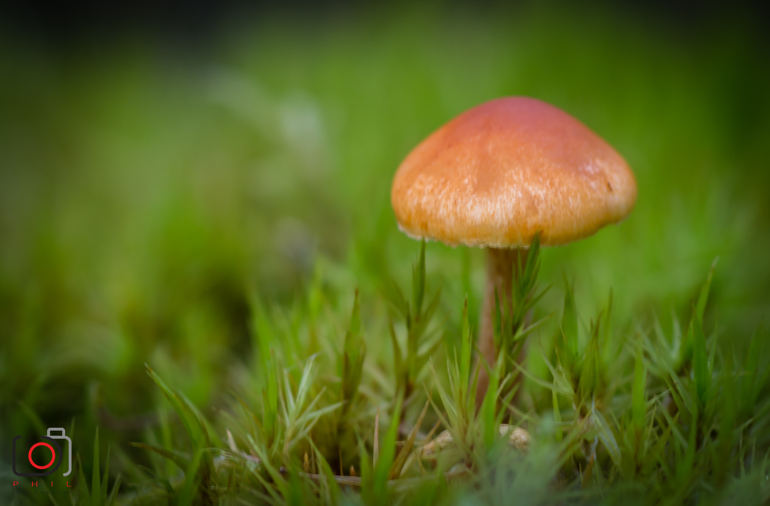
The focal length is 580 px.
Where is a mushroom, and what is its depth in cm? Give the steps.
Location: (510, 190)
Edges: (399, 222), (621, 157)
Size in pixels = √((621 - 399)² + (222 - 157)²) = 231 px
Real size ≈ 2.6 cm
Distance = focal length × real size / size in pixels = 580 × 2.6 / 231 = 6.5 cm
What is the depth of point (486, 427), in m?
0.060
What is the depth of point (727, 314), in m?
0.091
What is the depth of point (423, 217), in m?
0.066
